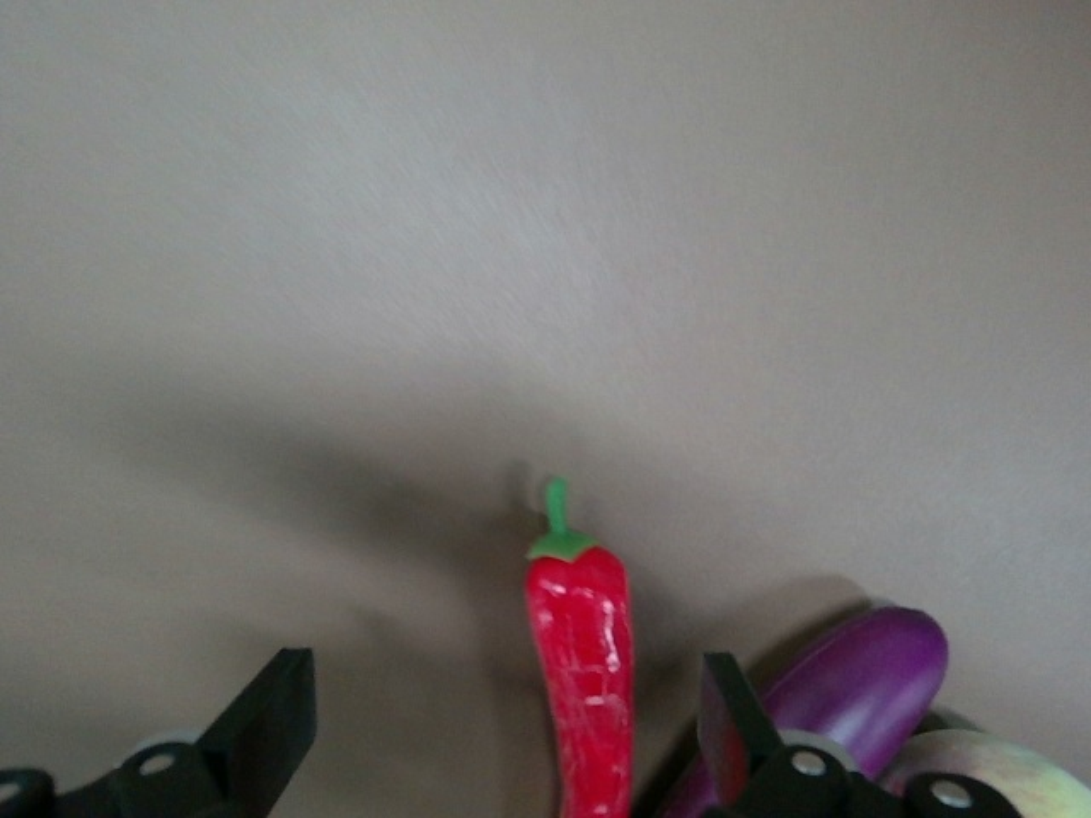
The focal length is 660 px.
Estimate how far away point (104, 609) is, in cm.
19.7
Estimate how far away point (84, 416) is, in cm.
18.8
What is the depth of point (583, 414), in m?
0.205
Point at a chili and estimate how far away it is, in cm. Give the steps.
Position in the image: (582, 675)
Edge pixels: (538, 653), (633, 643)
Apparent size = √((633 - 538)² + (653 - 643)²) = 96 px
Actual size ≈ 2.8 cm
Depth = focal length · actual size / apparent size = 660 · 2.8 / 96 = 19.2 cm
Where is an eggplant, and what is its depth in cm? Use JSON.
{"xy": [853, 689], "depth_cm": 19.5}
